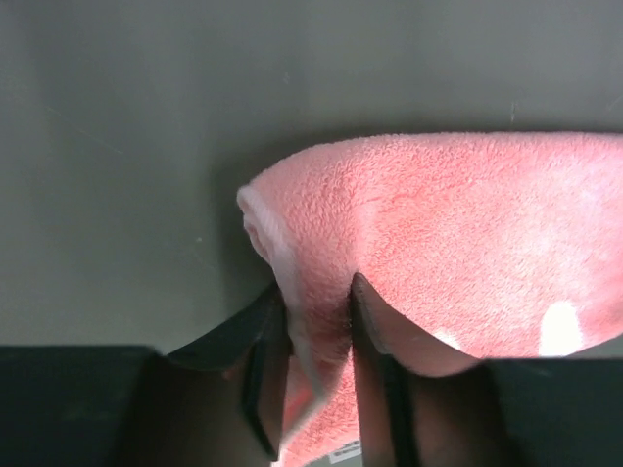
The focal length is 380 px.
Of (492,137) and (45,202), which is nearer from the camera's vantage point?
(45,202)

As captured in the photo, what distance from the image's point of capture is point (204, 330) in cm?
14.5

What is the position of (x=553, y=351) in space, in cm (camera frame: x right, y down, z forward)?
(12.7, 6.2, 19.7)

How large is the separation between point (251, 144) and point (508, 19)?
0.376 feet

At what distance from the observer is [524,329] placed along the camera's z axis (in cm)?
18.3

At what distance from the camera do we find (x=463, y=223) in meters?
0.151

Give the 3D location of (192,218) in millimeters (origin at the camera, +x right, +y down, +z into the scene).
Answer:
(-40, -5, 128)

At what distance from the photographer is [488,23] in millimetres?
146

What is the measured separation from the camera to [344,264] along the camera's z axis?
131mm

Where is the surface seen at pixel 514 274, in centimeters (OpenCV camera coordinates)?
(9.1, 1.8, 16.8)

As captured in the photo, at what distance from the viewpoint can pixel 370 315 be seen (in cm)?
10.0

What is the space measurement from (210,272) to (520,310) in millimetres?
142

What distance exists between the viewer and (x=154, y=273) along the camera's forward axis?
13.0 cm

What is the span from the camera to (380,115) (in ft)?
0.465

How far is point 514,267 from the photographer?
0.167m

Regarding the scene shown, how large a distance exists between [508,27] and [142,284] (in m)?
0.170

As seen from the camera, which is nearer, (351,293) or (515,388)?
(515,388)

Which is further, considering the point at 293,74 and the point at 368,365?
the point at 293,74

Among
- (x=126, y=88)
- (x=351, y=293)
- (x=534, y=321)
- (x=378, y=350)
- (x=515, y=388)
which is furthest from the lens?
(x=534, y=321)

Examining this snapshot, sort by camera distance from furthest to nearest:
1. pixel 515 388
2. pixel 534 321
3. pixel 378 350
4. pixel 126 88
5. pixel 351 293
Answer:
pixel 534 321, pixel 351 293, pixel 126 88, pixel 378 350, pixel 515 388

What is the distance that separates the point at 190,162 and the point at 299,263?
0.048 meters

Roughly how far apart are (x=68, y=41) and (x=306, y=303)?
0.099 meters

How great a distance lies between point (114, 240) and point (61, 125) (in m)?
0.036
